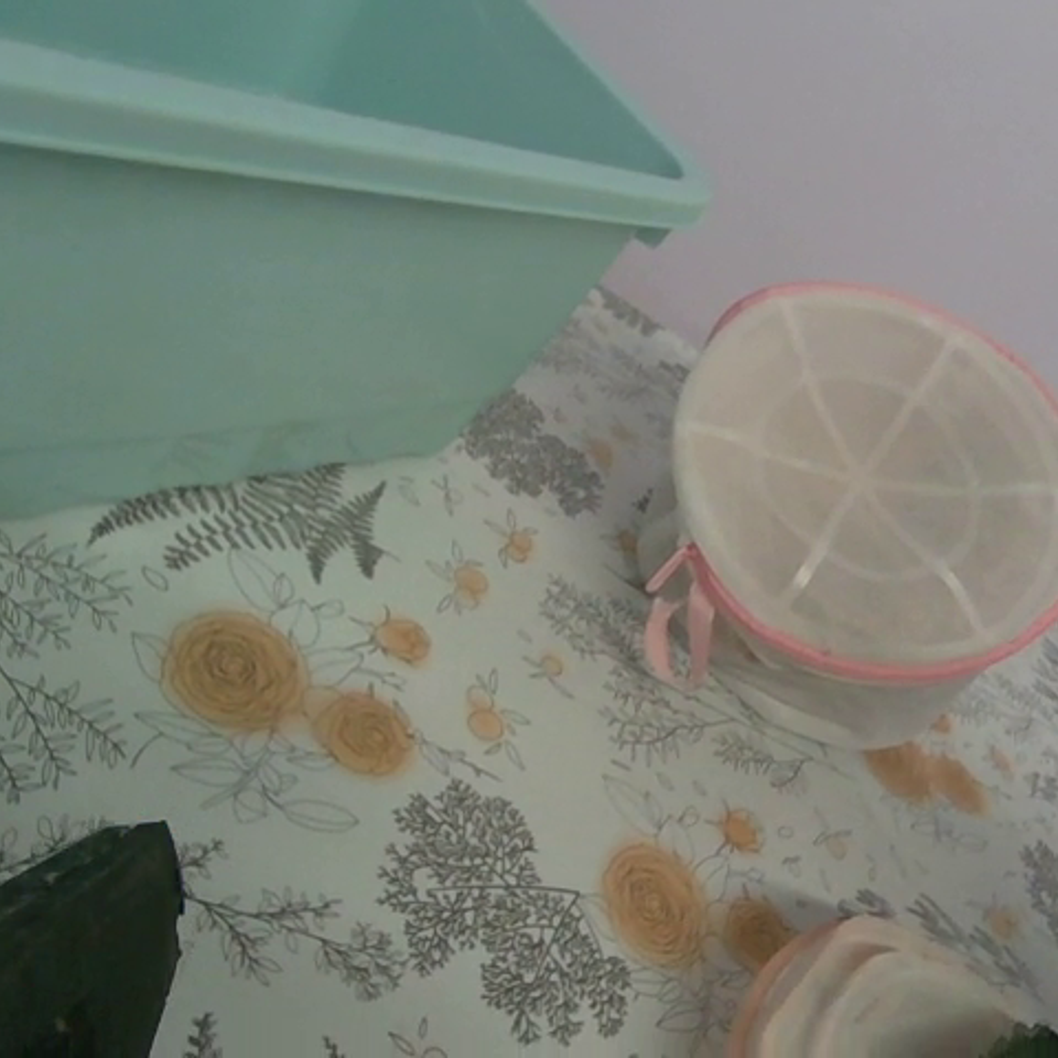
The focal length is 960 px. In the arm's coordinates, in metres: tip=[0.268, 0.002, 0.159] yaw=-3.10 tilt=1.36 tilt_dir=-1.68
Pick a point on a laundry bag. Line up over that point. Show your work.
Laundry bag: pixel (869, 538)
Going straight down, the gripper lands: below the image
Error right in the image ≈ 0.147 m
Error up in the image ≈ 0.202 m
Image right, in the arm's axes = (cos(yaw), sin(yaw)) = (cos(-3.10), sin(-3.10)) = (-0.999, -0.042)
Image up, in the arm's axes = (-sin(yaw), cos(yaw)) = (0.042, -0.999)
Move = error right · image right + error up · image up = 0.147 · (-0.999, -0.042) + 0.202 · (0.042, -0.999) = (-0.138, -0.208) m
Target = tip + move = (0.268, 0.002) + (-0.138, -0.208) = (0.130, -0.206) m
Length of the move = √((-0.138)² + (-0.208)²) = 0.250 m
Lined up before the move (within 0.02 m)? 0.250 ≥ 0.02, so no
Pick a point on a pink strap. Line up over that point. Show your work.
Pink strap: pixel (699, 611)
Going straight down, the gripper lands: below the image
Error right in the image ≈ 0.108 m
Error up in the image ≈ 0.185 m
Image right, in the arm's axes = (cos(yaw), sin(yaw)) = (cos(-3.10), sin(-3.10)) = (-0.999, -0.042)
Image up, in the arm's axes = (-sin(yaw), cos(yaw)) = (0.042, -0.999)
Move = error right · image right + error up · image up = 0.108 · (-0.999, -0.042) + 0.185 · (0.042, -0.999) = (-0.100, -0.189) m
Target = tip + move = (0.268, 0.002) + (-0.100, -0.189) = (0.168, -0.187) m
Length of the move = √((-0.100)² + (-0.189)²) = 0.214 m
Lined up before the move (within 0.02 m)? 0.214 ≥ 0.02, so no
